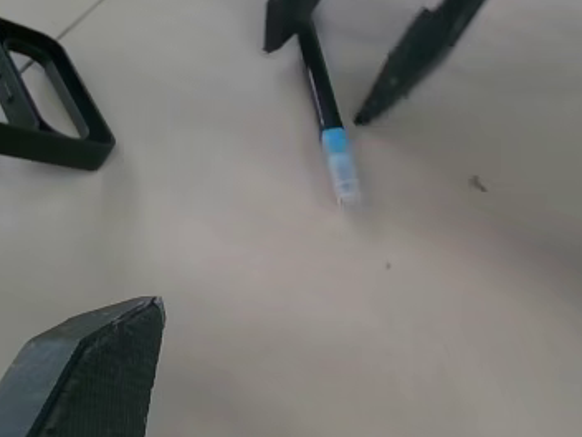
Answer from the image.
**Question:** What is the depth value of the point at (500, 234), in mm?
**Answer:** 234 mm

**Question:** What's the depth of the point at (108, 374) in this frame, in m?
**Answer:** 0.079 m

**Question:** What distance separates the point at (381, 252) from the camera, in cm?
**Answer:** 23.4 cm

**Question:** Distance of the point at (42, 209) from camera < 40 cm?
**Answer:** yes

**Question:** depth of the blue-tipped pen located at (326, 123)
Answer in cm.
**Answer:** 26.4 cm

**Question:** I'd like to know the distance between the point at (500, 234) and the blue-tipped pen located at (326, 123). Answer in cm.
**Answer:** 8.1 cm

